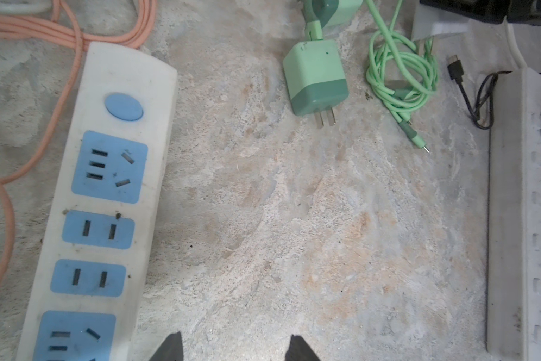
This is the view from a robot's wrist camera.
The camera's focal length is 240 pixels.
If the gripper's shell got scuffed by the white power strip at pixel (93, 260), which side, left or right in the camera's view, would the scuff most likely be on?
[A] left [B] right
[A]
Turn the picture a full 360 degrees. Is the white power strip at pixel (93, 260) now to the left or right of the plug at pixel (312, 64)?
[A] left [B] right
[A]
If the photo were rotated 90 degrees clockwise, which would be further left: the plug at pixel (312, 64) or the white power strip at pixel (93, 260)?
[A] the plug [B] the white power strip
[B]
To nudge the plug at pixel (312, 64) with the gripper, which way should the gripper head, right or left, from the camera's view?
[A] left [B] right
[B]
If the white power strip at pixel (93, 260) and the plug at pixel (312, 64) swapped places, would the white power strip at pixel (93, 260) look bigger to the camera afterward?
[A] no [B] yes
[A]
